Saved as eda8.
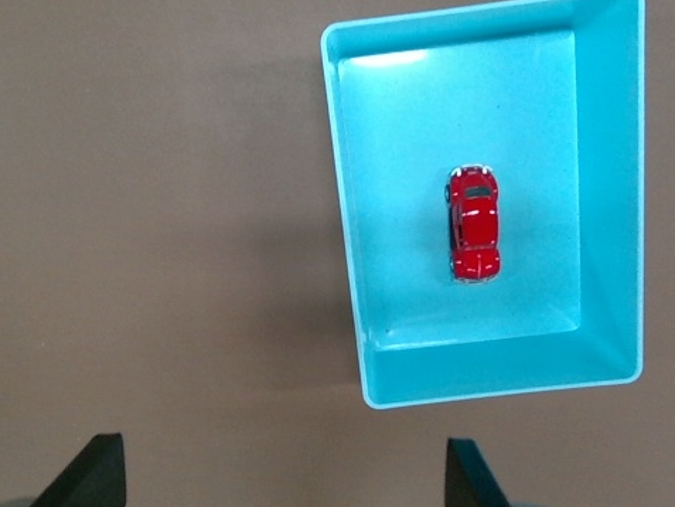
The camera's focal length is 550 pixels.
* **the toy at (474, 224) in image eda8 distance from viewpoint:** 51 centimeters
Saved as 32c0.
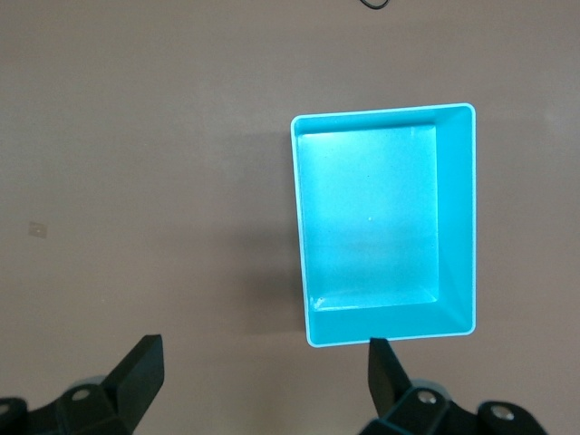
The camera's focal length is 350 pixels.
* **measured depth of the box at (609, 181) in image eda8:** 47 centimeters
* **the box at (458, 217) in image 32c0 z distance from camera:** 51 centimeters
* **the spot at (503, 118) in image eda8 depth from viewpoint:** 52 centimeters
